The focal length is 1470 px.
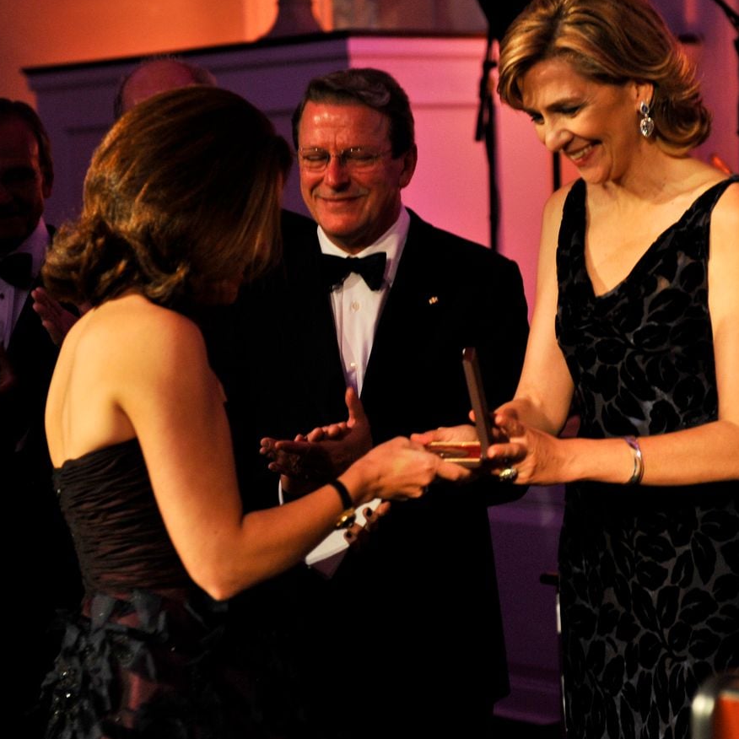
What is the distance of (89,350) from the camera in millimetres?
1972

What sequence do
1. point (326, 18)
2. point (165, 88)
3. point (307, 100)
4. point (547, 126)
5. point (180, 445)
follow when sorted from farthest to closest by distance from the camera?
point (326, 18) > point (165, 88) > point (307, 100) > point (547, 126) > point (180, 445)

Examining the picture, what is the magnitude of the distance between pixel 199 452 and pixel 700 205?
2.85 ft

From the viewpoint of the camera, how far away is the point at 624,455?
217 cm

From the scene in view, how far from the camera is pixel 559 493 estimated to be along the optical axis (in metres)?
4.45

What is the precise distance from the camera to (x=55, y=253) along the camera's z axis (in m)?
2.09

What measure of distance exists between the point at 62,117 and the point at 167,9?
1156mm

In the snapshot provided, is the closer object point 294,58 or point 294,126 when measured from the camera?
point 294,126

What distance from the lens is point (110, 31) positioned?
5.90 metres

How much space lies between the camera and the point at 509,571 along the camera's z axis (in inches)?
179

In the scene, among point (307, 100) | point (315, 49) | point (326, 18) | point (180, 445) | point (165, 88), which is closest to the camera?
point (180, 445)

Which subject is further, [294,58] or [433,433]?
[294,58]

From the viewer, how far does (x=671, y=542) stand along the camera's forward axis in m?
2.27

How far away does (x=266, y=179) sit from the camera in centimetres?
204

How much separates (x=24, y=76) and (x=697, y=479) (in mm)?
4073

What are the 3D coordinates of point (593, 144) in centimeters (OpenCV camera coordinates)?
(35, -35, 228)

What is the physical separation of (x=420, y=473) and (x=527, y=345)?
538 mm

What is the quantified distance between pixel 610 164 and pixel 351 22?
4.17 m

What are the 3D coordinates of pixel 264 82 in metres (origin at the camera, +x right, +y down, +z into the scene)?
(-0.34, -0.92, 4.69)

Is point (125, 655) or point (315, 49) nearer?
point (125, 655)

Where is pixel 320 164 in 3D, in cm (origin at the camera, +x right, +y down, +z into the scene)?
(-9, -39, 282)

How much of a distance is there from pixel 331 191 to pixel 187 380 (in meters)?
0.98

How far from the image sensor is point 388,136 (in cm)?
285
